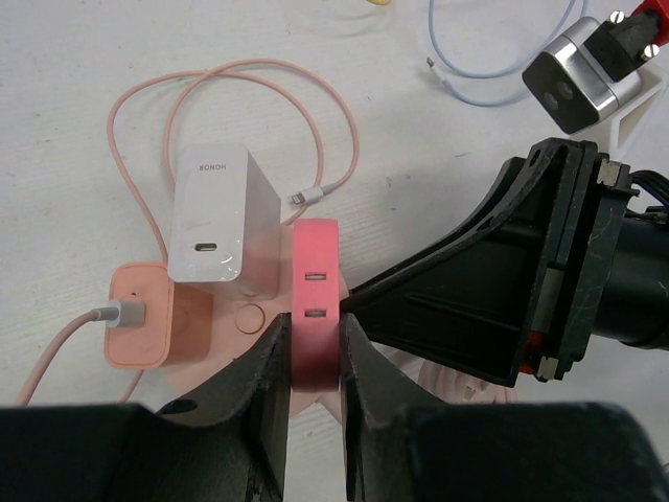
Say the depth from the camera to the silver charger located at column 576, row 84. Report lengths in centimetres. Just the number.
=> 17.0
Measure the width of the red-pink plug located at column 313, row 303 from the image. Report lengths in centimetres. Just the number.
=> 1.6
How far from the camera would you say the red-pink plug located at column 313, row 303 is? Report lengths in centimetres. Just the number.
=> 13.6
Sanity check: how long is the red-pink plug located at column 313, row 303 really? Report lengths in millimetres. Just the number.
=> 59
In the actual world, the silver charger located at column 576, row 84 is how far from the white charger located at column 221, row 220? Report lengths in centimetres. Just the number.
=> 15.6
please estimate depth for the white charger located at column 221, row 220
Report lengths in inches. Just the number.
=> 5.8
